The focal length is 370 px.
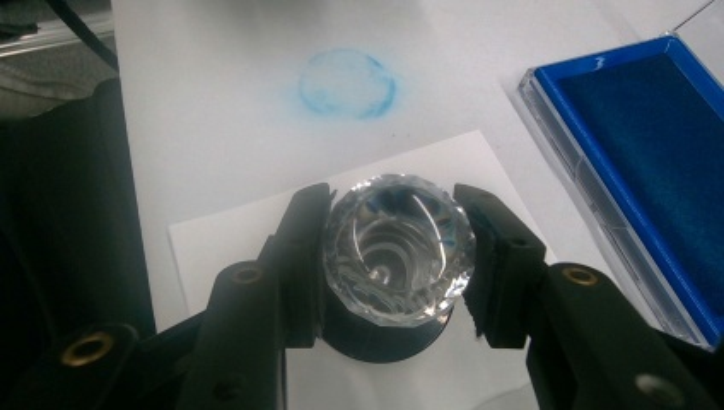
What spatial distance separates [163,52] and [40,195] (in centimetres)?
10.7

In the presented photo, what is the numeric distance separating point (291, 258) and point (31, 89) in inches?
13.02

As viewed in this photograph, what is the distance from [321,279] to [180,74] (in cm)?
15.3

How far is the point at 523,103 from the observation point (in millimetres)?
189

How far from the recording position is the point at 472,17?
0.693ft

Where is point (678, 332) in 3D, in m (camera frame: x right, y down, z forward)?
(0.124, 0.050, 0.143)

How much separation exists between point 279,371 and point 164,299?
0.110m

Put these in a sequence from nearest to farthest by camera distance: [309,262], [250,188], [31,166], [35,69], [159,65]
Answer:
1. [309,262]
2. [250,188]
3. [159,65]
4. [31,166]
5. [35,69]

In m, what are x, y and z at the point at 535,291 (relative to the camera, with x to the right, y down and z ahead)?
(0.035, 0.018, 0.075)

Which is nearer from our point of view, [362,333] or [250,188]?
[362,333]

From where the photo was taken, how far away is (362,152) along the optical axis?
0.172 metres

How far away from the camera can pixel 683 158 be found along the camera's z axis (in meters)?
0.165

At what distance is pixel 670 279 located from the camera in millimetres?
142

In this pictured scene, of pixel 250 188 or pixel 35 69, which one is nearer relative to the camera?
pixel 250 188

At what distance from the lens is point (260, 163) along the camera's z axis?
0.549 ft

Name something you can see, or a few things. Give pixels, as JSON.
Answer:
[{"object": "faceted clear crystal-like knob", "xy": [402, 257]}]

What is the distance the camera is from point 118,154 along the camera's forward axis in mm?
217

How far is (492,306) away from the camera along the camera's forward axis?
8.0cm
